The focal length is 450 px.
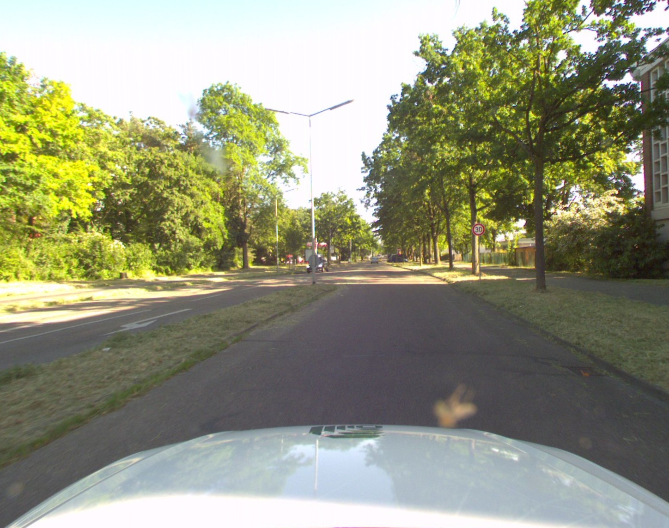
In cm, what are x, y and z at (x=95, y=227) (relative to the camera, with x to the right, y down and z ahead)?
(-2223, -337, 4170)

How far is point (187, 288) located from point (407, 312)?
58.1 feet

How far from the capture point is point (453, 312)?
12133mm

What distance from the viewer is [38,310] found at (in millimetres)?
16735

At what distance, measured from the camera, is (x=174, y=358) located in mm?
6682

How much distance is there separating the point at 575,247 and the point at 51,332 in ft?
90.0

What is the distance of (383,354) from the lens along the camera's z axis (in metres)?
6.86

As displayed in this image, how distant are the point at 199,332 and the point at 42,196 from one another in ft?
62.2

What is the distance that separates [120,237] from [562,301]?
141 ft

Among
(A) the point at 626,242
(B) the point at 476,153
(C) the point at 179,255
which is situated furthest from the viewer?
(C) the point at 179,255

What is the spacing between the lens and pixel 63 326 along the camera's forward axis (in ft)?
37.5

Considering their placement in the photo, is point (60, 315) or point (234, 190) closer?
point (60, 315)

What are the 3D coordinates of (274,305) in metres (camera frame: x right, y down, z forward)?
(-1.73, 1.17, 12.81)

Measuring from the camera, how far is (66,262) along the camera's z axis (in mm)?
34486

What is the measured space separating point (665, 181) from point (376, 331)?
18640 mm

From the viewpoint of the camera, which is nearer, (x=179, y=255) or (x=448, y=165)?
(x=448, y=165)

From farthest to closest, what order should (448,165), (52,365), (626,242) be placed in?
(448,165) → (626,242) → (52,365)

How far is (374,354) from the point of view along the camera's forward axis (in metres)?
6.90

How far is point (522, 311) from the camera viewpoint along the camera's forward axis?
10793 mm

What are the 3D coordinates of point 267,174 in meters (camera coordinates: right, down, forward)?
(-9.19, -12.06, 60.90)

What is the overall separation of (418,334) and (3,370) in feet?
22.1

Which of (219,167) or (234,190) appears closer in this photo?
(219,167)

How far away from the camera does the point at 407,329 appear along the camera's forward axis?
928 cm
